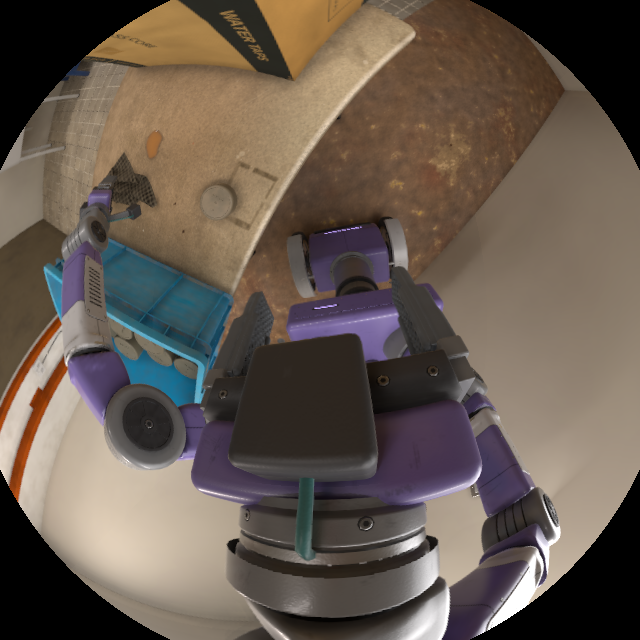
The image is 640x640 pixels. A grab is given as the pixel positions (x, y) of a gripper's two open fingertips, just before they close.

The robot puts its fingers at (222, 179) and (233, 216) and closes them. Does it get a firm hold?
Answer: Yes

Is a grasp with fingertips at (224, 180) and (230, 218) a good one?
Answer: Yes

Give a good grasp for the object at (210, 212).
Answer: [[214, 182], [226, 218]]

